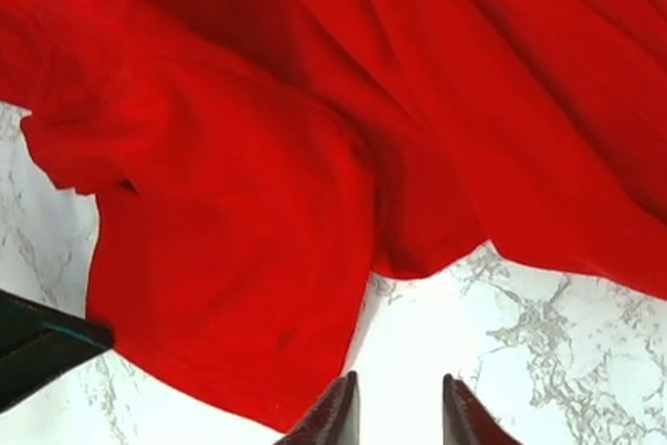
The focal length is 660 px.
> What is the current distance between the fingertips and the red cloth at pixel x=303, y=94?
Approximately 17.7 cm.
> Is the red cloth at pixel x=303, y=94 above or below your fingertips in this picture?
Above.
